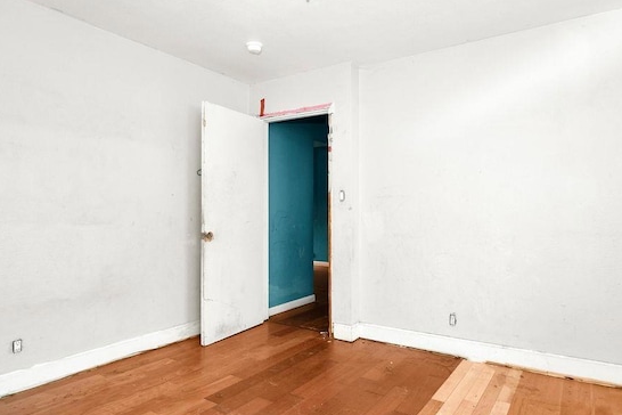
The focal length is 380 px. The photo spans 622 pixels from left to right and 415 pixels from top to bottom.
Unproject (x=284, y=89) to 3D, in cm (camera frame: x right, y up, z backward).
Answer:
(-28, 126, -412)

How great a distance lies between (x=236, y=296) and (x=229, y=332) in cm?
34

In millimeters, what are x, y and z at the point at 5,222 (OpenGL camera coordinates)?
(-2031, -104, -2592)

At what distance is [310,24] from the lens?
2.97 metres

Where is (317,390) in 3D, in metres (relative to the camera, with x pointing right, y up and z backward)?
(0.04, -1.25, -2.58)

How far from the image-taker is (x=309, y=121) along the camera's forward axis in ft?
16.6

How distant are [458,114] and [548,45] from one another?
2.62 ft

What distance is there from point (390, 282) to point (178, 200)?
2.16 metres

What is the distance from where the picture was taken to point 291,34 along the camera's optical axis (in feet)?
10.3

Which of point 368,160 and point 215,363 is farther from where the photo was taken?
point 368,160

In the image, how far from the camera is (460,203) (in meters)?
3.24

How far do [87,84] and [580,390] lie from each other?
423 centimetres

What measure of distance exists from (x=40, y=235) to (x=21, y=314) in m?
0.54

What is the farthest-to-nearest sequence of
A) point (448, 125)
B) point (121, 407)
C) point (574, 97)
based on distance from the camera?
point (448, 125)
point (574, 97)
point (121, 407)

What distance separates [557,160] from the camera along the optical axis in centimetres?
285

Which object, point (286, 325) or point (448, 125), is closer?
point (448, 125)

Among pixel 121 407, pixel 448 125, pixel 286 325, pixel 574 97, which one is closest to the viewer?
pixel 121 407

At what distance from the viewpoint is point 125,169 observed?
326 centimetres

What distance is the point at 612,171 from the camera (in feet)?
8.74

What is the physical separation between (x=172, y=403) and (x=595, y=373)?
116 inches

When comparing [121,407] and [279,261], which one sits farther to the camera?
[279,261]

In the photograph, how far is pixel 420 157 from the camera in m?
3.45

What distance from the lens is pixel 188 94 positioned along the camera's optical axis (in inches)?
149
